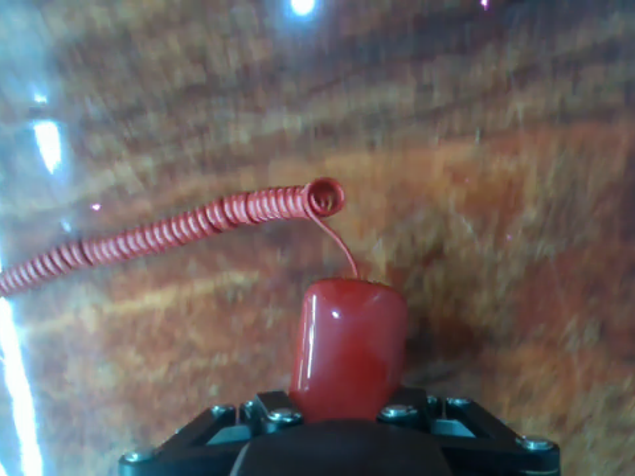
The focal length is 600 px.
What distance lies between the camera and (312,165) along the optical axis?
294 mm

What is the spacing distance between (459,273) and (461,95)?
8.4cm

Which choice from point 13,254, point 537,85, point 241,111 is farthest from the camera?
point 13,254

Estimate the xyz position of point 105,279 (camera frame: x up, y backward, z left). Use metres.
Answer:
(-0.022, -0.317, 0.110)

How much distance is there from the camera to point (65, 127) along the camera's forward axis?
1.031 feet

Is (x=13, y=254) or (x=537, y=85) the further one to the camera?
(x=13, y=254)

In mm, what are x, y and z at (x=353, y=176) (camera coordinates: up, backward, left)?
(30, -291, -18)

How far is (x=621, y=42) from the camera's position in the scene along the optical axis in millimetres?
264

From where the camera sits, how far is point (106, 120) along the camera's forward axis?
310 millimetres

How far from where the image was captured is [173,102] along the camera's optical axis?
0.995ft

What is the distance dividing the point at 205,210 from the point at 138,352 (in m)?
0.08

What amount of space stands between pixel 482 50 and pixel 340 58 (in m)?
0.07

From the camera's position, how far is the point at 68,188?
317 mm

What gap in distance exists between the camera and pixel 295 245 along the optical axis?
0.980ft

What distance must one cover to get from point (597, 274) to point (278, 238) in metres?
0.15

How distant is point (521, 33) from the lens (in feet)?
0.89

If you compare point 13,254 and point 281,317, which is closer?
point 281,317

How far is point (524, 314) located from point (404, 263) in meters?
0.06

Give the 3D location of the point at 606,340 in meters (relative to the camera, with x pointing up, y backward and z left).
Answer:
(-0.048, -0.277, -0.137)

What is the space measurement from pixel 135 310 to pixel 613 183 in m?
0.24

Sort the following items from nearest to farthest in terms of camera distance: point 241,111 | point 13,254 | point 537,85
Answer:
1. point 537,85
2. point 241,111
3. point 13,254

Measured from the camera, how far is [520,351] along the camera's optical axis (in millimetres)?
284

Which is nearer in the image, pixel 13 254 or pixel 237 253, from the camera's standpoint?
pixel 237 253
